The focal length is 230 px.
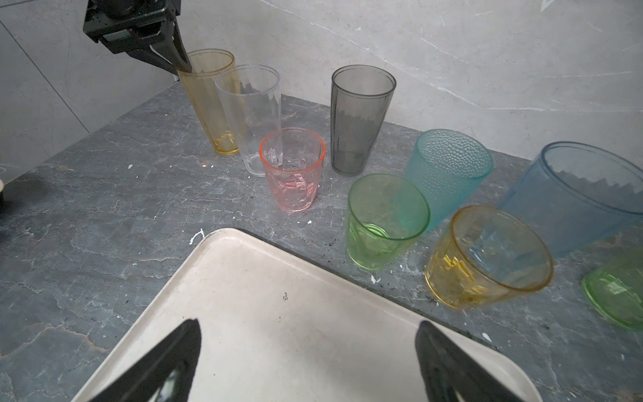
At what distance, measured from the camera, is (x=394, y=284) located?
0.28 m

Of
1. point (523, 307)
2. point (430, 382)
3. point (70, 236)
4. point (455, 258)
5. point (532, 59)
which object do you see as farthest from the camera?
point (532, 59)

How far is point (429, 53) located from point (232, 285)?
1.547 feet

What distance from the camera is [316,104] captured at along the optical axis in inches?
20.40

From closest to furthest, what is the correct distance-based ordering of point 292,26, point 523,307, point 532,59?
point 523,307 < point 532,59 < point 292,26

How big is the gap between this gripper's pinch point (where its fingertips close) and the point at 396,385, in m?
0.18

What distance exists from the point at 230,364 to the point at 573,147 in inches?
15.24

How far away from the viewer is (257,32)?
1.652 ft

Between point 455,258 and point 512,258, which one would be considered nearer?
point 455,258

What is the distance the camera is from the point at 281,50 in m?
0.50

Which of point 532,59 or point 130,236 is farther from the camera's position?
point 532,59

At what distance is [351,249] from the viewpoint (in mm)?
269

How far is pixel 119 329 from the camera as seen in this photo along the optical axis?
0.24m

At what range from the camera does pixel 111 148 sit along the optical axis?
421mm

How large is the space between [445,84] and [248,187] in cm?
39.7

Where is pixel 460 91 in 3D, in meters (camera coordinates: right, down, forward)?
(0.277, -0.187, 0.412)

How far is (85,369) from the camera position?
0.727 feet

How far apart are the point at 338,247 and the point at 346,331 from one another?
9.6 centimetres

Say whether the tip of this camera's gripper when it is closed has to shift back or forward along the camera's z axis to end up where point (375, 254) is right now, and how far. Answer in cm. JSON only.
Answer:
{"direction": "forward", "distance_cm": 14.4}

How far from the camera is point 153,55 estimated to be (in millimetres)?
280

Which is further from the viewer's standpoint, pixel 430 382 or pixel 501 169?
pixel 501 169

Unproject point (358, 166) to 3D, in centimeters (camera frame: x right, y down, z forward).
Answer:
(7.8, -5.3, 36.6)

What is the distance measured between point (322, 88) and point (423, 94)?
214 mm

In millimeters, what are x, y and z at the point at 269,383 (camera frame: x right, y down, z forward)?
(-38, 161, 215)

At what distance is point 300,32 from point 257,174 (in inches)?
11.93

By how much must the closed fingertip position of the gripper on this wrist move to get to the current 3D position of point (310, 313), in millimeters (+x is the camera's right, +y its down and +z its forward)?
(0, 66, 156)

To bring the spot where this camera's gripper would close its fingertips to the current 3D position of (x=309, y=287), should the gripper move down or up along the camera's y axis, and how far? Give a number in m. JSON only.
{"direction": "down", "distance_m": 0.045}
